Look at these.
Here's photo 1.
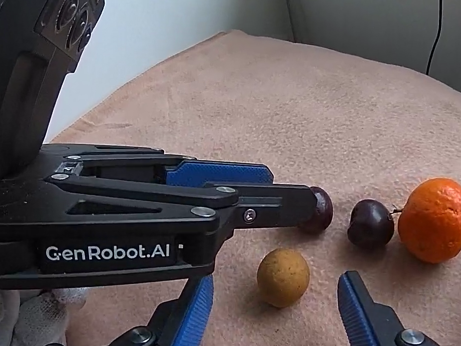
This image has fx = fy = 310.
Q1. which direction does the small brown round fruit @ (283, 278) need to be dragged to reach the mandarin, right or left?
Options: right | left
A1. right

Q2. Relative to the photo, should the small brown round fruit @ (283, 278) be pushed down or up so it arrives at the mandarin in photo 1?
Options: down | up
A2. up

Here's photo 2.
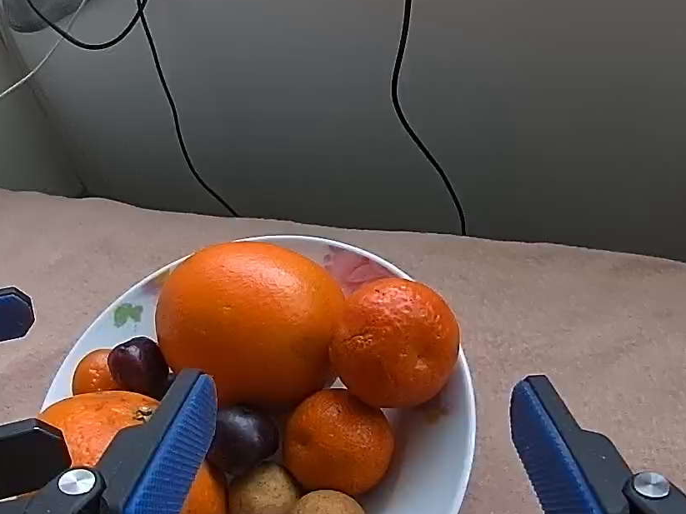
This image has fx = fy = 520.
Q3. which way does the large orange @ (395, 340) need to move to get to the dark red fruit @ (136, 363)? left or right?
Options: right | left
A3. left

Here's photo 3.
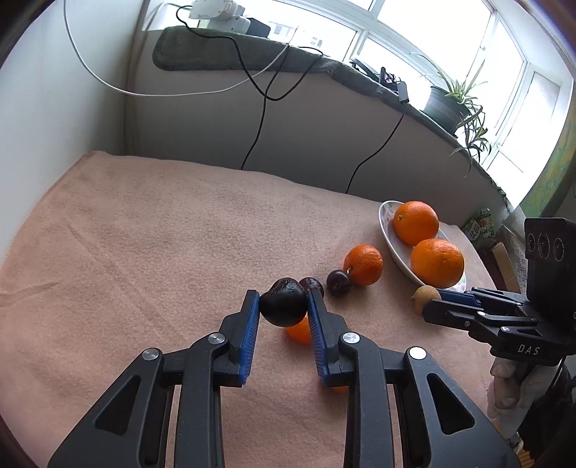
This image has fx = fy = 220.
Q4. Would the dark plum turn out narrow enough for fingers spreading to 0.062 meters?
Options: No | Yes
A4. Yes

